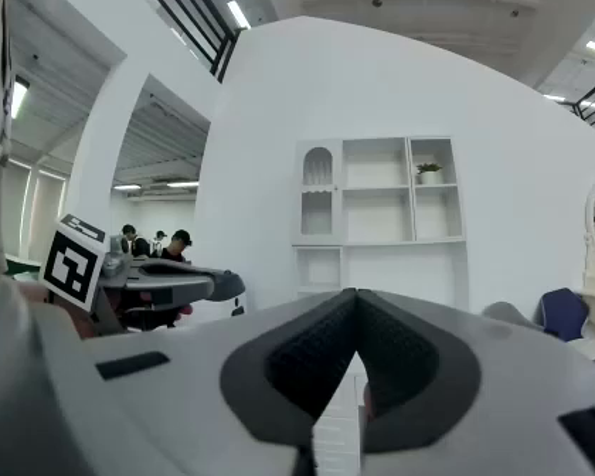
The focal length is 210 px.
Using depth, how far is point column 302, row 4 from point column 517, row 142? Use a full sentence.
Point column 302, row 4 and point column 517, row 142 are 482.6 centimetres apart.

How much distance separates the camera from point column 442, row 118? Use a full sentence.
The camera depth at point column 442, row 118 is 114.3 centimetres.

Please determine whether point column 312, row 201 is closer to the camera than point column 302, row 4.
Yes

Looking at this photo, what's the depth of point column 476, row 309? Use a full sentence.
Judging by eye, point column 476, row 309 is 110.8 centimetres from the camera.

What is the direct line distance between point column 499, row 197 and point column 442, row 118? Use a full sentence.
The Euclidean distance from point column 499, row 197 to point column 442, row 118 measures 72.8 centimetres.

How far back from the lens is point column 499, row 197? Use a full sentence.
Seen from the camera, point column 499, row 197 lies at a depth of 102.3 centimetres.

